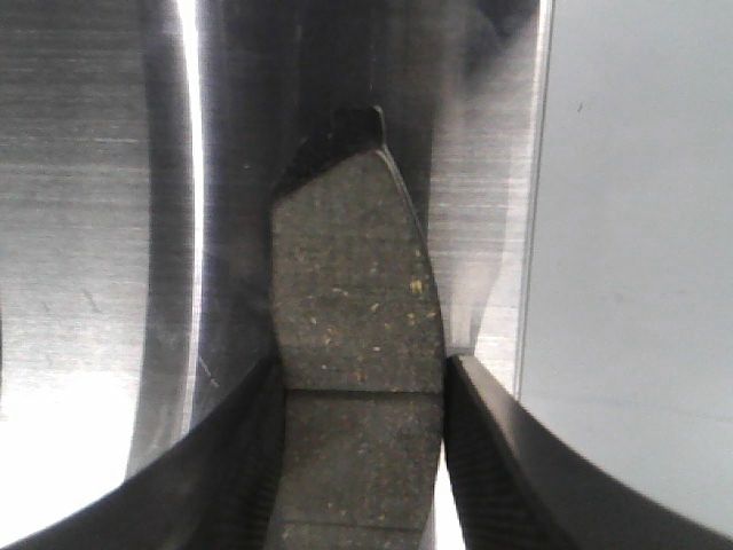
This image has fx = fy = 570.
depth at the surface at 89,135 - 4.5 inches
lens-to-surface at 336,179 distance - 4.0 inches
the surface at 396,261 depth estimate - 4.1 inches
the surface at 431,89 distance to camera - 4.5 inches
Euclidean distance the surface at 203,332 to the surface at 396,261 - 2.0 inches
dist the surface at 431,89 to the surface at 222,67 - 1.7 inches
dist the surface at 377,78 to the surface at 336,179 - 1.1 inches
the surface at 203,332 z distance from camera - 5.0 inches
